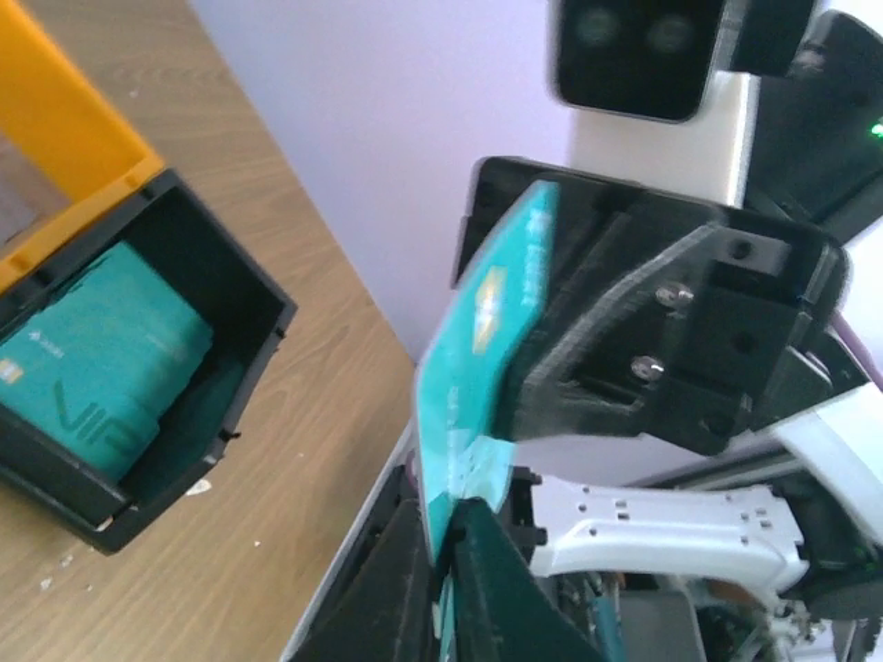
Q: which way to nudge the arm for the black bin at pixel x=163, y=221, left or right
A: That's left.
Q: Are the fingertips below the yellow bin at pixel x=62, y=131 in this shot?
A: Yes.
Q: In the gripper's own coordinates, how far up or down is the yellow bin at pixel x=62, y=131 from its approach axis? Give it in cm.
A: The gripper should go 4.6 cm up.
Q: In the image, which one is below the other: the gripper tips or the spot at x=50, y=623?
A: The spot at x=50, y=623 appears below the gripper tips in the image.
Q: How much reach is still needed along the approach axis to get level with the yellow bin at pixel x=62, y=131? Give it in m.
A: Roughly 0.259 m ahead of the tips.
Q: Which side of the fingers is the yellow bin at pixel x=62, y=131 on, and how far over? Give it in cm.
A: Estimate: 21.9 cm to the left.
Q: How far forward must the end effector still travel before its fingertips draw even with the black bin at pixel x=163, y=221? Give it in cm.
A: Estimated 26.7 cm.
